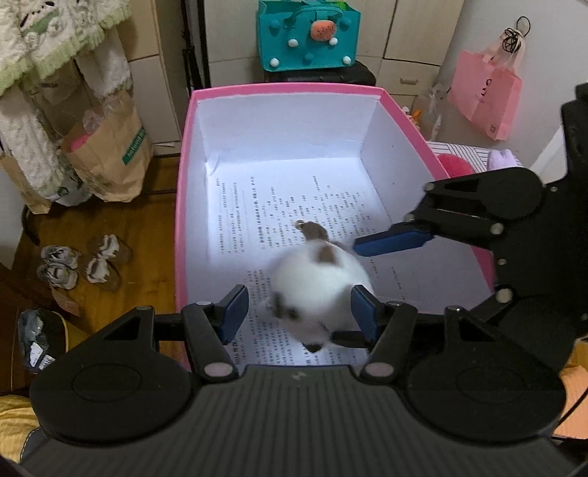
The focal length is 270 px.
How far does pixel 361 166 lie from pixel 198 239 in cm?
22.8

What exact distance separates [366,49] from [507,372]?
1.14 metres

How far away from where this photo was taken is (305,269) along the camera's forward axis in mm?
169

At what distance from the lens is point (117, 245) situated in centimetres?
89.4

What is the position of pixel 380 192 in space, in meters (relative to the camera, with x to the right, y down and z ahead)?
(0.099, -0.039, 0.311)

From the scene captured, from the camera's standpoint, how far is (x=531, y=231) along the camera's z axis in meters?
0.10

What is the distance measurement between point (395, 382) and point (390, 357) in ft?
0.03

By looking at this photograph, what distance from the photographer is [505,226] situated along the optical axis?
117mm

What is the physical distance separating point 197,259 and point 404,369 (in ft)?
0.56

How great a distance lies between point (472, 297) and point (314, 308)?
0.418ft

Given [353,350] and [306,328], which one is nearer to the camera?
[306,328]

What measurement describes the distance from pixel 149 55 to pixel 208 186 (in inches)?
35.04

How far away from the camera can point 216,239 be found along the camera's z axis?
0.871 ft

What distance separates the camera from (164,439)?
3.4 centimetres

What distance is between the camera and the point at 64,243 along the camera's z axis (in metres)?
0.90

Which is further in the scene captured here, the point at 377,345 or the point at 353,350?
the point at 353,350

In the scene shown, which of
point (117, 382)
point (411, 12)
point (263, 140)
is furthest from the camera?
point (411, 12)

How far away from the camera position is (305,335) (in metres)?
0.16

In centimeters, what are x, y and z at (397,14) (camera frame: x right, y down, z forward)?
(38.4, -81.2, 76.2)

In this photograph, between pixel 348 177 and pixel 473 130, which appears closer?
pixel 348 177

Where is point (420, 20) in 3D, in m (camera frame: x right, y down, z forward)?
(0.503, -0.833, 0.788)

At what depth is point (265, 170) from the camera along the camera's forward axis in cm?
32.0

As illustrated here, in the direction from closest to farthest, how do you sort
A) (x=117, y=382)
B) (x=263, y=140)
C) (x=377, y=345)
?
(x=117, y=382) < (x=377, y=345) < (x=263, y=140)
